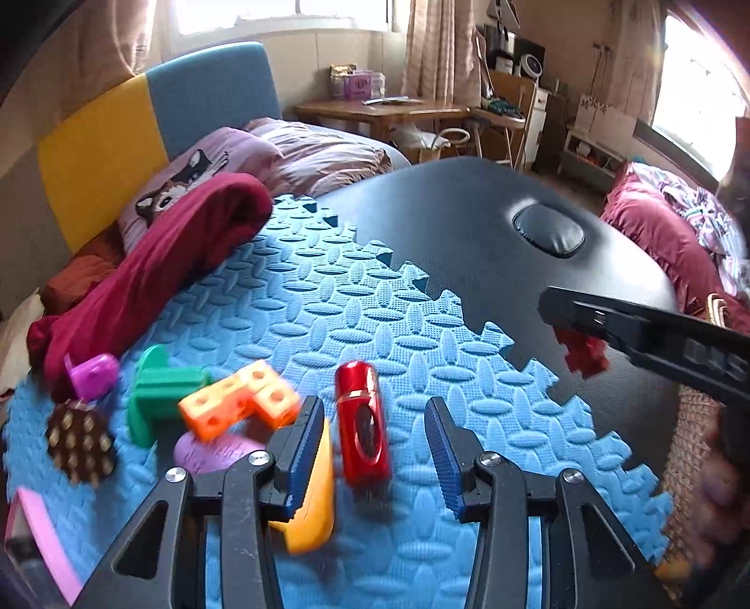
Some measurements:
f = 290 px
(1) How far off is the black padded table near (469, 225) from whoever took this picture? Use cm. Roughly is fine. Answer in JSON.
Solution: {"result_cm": 32}
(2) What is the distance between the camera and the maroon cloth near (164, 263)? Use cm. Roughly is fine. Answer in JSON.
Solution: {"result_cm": 20}
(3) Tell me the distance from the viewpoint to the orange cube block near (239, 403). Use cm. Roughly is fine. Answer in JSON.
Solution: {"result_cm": 15}
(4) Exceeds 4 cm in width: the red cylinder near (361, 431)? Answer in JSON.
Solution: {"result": false}
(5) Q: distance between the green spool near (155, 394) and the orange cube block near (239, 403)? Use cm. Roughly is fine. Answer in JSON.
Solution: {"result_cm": 6}
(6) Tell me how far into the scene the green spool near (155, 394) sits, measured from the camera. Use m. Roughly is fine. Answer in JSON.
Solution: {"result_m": 0.14}
